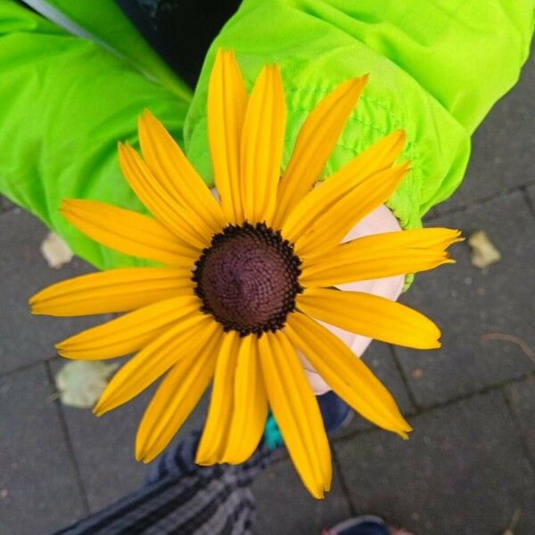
(1) Need to know the nearer one: the yellow flower near (x=248, y=275) or the surface at (x=29, y=115).
Solution: yellow flower near (x=248, y=275)
(2) How much is the distance from the yellow flower near (x=248, y=275) to the yellow petal near (x=226, y=131) in centimeters? Digits only.
Solution: 2.8
(3) What is the true 3D distance from the flower disc florets near (x=248, y=278) to the surface at (x=49, y=301) in centimeters? Digits only.
Solution: 4.0
(4) i need the depth for the yellow petal near (x=226, y=131)
Report lengths in centimeters. Digits only.
Solution: 19.7
(5) What's the camera's distance to the flower disc florets near (x=248, y=278) in centimeters? Digits only.
Solution: 19.7
(6) Which is farther out, the surface at (x=251, y=388) or the surface at (x=471, y=55)?
Solution: surface at (x=471, y=55)
(7) Tell me the distance from the camera to the surface at (x=49, y=301). Report lengths in centimeters. Digits only.
Solution: 20.1
(8) Could you work out the distance between the surface at (x=29, y=115) and the surface at (x=251, y=388) in centimeters? Digits only.
Solution: 11.0
